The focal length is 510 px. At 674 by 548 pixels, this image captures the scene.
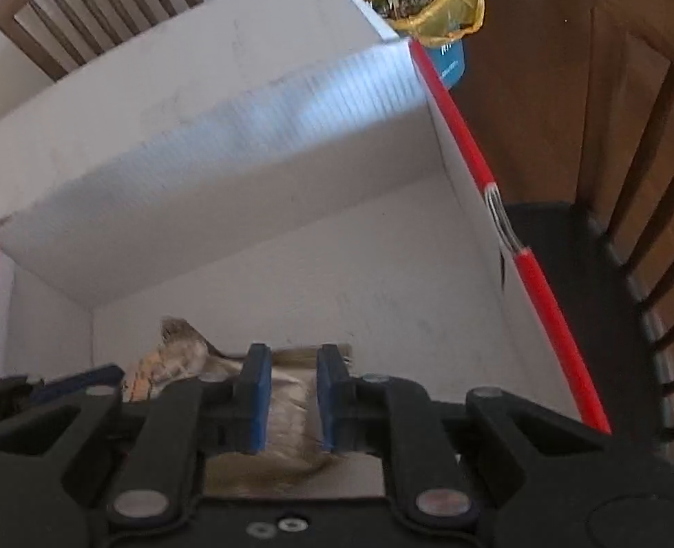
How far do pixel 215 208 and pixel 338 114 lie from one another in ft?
0.310

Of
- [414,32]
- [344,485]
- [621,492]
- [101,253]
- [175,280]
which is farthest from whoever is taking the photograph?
[414,32]

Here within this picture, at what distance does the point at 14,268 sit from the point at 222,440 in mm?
265

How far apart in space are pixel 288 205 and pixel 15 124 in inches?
18.12

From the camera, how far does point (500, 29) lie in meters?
1.368

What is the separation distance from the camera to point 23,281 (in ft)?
0.945

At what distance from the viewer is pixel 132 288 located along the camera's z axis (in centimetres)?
33.9

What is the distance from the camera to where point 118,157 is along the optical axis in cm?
24.9

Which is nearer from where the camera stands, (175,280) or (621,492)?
(621,492)

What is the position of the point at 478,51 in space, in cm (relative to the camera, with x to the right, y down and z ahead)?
(42.3, -64.0, 136.0)

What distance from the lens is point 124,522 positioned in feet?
0.171

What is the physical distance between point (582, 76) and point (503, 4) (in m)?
0.405

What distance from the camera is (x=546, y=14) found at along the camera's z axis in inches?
52.93

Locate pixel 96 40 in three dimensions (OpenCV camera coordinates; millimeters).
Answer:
(-591, -575, 1074)

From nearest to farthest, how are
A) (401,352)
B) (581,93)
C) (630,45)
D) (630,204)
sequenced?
(401,352), (630,45), (630,204), (581,93)

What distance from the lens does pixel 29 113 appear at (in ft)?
1.739

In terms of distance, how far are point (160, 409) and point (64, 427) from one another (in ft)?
0.059

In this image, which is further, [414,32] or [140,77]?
[414,32]

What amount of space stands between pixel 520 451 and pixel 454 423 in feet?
0.067

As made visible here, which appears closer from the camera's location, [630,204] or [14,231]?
[14,231]

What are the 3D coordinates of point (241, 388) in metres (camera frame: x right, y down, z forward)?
(-0.020, 0.024, 0.104)

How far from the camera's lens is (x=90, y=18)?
1021 millimetres

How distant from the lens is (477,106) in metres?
1.275
